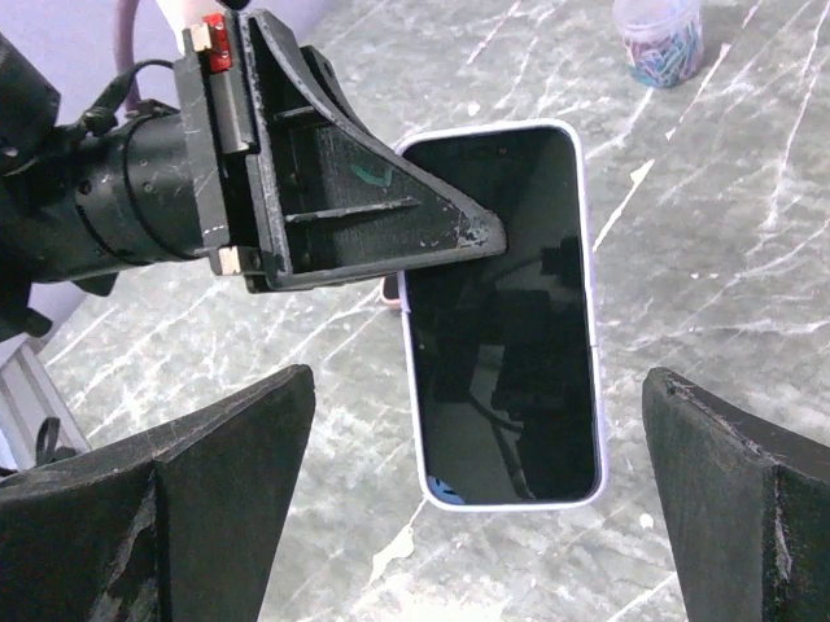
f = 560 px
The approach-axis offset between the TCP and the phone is 2.2in.
